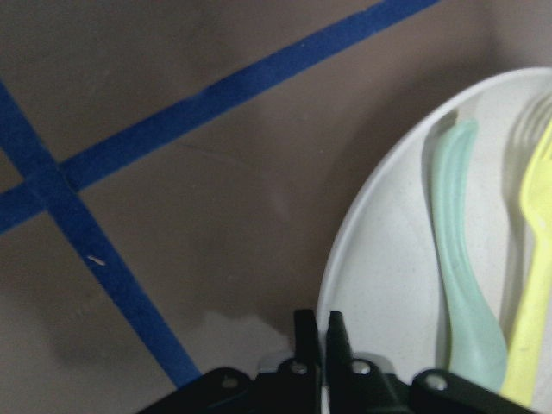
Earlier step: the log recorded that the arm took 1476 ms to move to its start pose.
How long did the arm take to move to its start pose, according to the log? The arm took 1476 ms to move to its start pose.
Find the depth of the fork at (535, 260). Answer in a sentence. The depth is 208 mm.
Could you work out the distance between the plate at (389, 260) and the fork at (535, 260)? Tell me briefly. Just about 87 mm.
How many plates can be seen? There is one plate in view.
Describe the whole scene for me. A white plate holding a pale green utensil and a yellow fork is on the right, with its rim between the dark gripper fingers at the bottom. The surface underneath is brownish grey, and strips of blue tape cross on it at the left.
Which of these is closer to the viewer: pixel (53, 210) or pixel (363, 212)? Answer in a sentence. Pixel (53, 210) is nearer the lens.
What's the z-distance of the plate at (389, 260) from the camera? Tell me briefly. Around 181 mm.
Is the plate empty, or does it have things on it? It has things on it.
